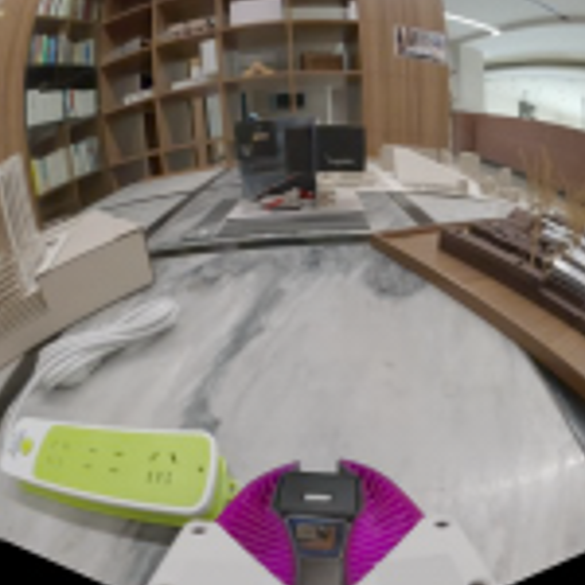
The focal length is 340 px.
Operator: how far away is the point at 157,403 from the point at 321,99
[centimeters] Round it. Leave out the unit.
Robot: 637
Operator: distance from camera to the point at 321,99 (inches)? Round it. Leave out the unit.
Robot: 215
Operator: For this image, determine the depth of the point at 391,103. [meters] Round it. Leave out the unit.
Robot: 2.27
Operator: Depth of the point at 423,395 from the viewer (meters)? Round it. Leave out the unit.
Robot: 0.25
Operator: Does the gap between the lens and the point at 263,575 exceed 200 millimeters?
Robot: no
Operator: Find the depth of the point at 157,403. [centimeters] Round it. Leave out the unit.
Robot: 27
